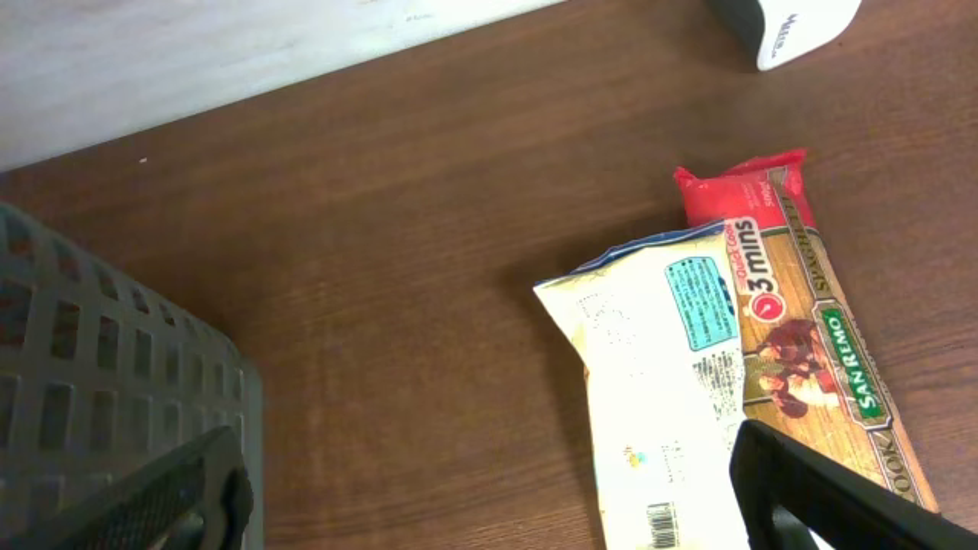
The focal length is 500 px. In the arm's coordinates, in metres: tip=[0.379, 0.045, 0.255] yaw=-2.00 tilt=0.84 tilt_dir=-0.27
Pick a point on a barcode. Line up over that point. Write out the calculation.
Barcode: pixel (660, 514)
Where the gripper would land: (552, 466)
Offset right in the picture ≈ 0.066 m
Offset up in the picture ≈ -0.027 m
Picture right, in the arm's axes = (cos(yaw), sin(yaw)) = (cos(-2.00), sin(-2.00)) = (-0.416, -0.909)
Picture up, in the arm's axes = (-sin(yaw), cos(yaw)) = (0.909, -0.416)
Move = offset right × picture right + offset up × picture up = 0.066 × (-0.416, -0.909) + (-0.027) × (0.909, -0.416) = (-0.052, -0.049) m
Target = tip + move = (0.379, 0.045) + (-0.052, -0.049) = (0.327, -0.004) m
Distance to move = √((-0.052)² + (-0.049)²) = 0.071 m
Lined up before the move (within 0.02 m)? 0.071 ≥ 0.02, so no
